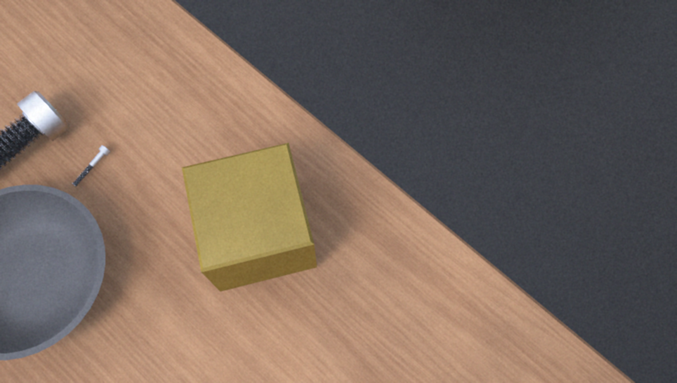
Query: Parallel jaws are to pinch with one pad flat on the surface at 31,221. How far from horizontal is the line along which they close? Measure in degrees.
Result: ~52 deg.
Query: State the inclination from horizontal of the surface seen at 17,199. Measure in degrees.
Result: ~61 deg.
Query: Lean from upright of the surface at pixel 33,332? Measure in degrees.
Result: ~50 deg.
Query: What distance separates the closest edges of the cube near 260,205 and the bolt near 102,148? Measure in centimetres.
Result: ~6 cm.
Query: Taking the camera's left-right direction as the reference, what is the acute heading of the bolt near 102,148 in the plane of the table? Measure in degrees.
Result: ~56 deg.
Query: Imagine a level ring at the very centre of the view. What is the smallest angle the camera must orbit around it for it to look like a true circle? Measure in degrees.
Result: ~19 deg.
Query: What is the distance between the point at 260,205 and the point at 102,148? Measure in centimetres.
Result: ~11 cm.
